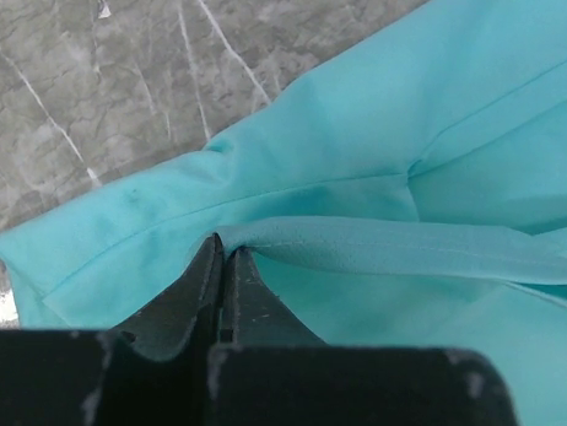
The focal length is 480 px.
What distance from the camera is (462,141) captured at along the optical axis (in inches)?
10.00

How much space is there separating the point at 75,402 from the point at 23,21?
26.3 cm

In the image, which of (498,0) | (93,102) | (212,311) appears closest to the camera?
(212,311)

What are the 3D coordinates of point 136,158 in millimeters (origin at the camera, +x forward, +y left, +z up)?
(243, 76, 28)

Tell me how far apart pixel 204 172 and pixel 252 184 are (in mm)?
23

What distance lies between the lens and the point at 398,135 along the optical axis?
0.797 ft

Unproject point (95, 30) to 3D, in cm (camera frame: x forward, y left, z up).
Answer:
(24.0, 9.8, 9.6)

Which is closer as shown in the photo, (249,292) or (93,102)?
(249,292)

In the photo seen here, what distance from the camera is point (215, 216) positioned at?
0.229 m

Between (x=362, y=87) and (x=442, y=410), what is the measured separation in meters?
0.230

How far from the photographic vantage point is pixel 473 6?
10.27 inches

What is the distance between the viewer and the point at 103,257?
0.220 m

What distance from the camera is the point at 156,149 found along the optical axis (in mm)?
244

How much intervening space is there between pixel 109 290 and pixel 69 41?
13.0cm

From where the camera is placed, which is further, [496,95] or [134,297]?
[496,95]

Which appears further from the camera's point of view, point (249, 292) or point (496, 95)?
point (496, 95)

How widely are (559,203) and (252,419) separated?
0.277m

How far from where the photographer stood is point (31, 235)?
216 mm

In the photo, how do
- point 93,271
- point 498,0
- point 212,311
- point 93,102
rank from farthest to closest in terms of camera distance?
1. point 498,0
2. point 93,102
3. point 93,271
4. point 212,311

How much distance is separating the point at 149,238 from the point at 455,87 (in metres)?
0.174

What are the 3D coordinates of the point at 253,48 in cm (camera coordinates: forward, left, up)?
(25.0, 1.6, 8.7)

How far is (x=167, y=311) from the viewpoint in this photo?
8.9 cm

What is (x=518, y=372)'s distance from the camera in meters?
0.247
